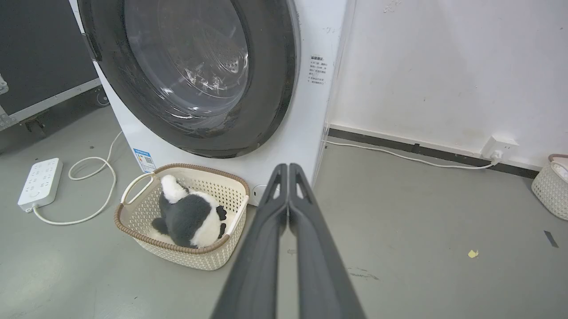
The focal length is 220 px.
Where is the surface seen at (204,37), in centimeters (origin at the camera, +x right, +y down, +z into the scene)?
(-16.3, -25.0, 45.4)

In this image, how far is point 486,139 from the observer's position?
0.856 metres

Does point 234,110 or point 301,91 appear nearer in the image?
point 301,91

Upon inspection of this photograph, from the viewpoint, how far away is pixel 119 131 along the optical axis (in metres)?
1.052

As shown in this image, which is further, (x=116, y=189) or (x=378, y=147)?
(x=378, y=147)

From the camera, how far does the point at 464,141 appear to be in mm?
890

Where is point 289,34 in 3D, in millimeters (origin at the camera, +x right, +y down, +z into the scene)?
(11, -184, 327)

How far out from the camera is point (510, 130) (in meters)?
0.809

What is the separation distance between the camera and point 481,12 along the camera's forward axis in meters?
0.638

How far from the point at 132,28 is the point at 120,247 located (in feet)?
1.864

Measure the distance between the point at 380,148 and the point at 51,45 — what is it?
1543mm

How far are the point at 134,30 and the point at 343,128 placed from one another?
0.837 metres

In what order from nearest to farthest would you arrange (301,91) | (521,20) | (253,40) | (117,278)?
(253,40), (301,91), (117,278), (521,20)

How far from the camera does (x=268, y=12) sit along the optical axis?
0.327 meters

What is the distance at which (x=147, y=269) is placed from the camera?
0.555 metres

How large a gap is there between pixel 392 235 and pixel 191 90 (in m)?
0.706

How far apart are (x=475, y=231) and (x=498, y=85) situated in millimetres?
516

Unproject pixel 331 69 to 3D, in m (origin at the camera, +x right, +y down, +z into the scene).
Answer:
(0.084, -0.151, 0.377)

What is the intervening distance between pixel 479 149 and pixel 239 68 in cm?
102.3

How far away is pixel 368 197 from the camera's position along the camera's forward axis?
0.785 m

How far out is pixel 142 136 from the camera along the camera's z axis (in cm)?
65.9

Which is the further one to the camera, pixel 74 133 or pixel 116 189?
pixel 74 133

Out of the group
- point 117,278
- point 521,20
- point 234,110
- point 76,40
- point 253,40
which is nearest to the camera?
point 253,40
